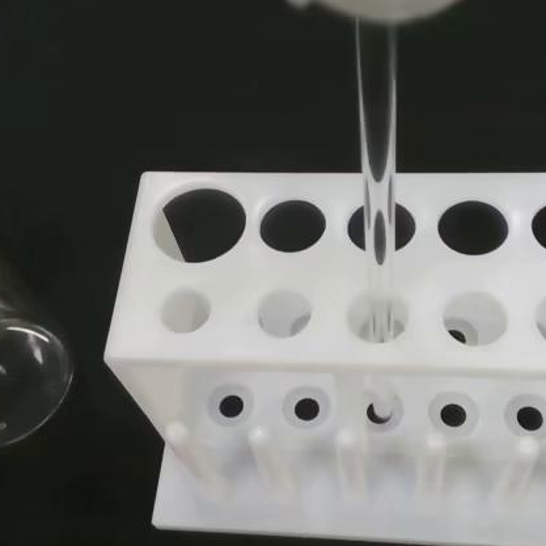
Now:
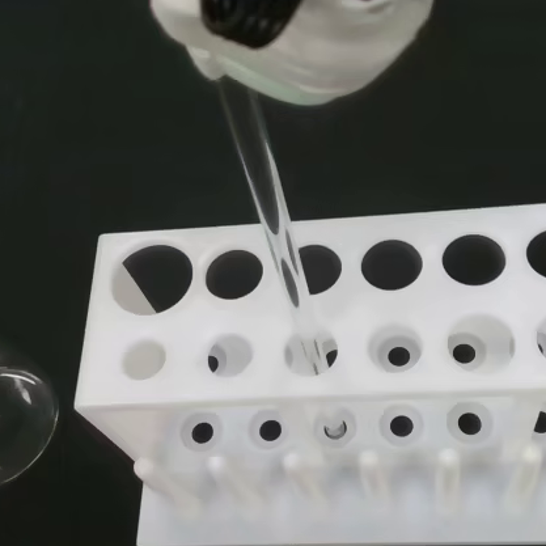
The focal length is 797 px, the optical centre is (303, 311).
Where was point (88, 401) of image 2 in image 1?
[120, 352]
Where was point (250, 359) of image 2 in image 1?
[308, 320]
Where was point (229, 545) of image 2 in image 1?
[256, 531]
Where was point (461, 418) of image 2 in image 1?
[520, 411]
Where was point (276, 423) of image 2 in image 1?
[314, 402]
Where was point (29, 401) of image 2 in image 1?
[41, 360]
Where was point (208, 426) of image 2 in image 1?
[238, 399]
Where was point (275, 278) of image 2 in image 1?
[341, 233]
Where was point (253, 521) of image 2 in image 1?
[283, 507]
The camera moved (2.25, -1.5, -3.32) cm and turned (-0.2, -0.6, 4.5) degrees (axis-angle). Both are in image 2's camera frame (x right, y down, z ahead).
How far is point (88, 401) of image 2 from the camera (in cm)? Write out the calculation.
In image 1: (120, 352)
Lens distortion: small
Without the rotation = (120, 352) rotated by (0.2, 0.6, -4.5) degrees = (132, 363)
Disparity in x = 132 - 88 = 44 px
Pixels from centre = 132 - 303 = -171 px
Depth = (focal length * move right - pixels from centre * move ahead) / disparity = (797 * 2.25 - (-171) * (-3.32)) / 44 = (1793.25 - 567.72) / 44 = 1225.53 / 44 = 27.9 cm
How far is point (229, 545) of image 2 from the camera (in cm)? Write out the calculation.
In image 1: (256, 531)
Lens distortion: small
Without the rotation = (256, 531) rotated by (0.2, 0.6, -4.5) degrees = (282, 531)
Disparity in x = 282 - 229 = 53 px
Pixels from centre = 282 - 303 = -21 px
Depth = (focal length * move right - pixels from centre * move ahead) / disparity = (797 * 2.25 - (-21) * (-3.32)) / 53 = (1793.25 - 69.72) / 53 = 1723.53 / 53 = 32.5 cm
